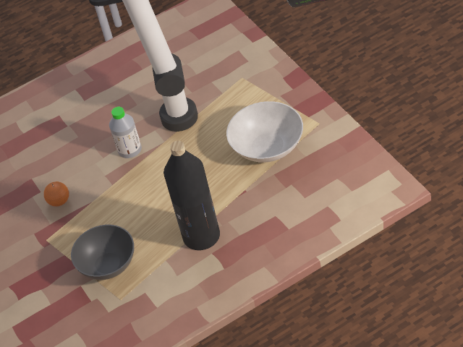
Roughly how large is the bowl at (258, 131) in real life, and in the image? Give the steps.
Real size ≈ 18.2 cm
Edge pixels: (226, 131), (302, 131)
Size in the image = 302 - 226 = 76 px
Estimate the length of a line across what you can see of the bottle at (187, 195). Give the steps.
Real size ≈ 8.6 cm
Edge pixels: (171, 200), (209, 190)
Size in the image = sqrt((209 - 171)^2 + (200 - 190)^2) = 39 px
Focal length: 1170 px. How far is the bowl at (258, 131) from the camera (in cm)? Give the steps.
Distance = focal length * real size / size in the image = 1170 * 18.2 / 76 = 280.2 cm
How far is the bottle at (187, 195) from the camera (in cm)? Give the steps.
Distance = focal length * real size / size in the image = 1170 * 8.6 / 39 = 258.0 cm
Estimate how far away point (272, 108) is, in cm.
287.0
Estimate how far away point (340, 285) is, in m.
3.581
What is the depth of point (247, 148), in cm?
284.7
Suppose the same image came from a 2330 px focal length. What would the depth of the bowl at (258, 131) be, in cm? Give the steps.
Distance = focal length * real size / size in the image = 2330 * 18.2 / 76 = 558.0 cm
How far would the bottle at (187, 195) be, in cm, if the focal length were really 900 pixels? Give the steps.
Distance = focal length * real size / size in the image = 900 * 8.6 / 39 = 198.5 cm
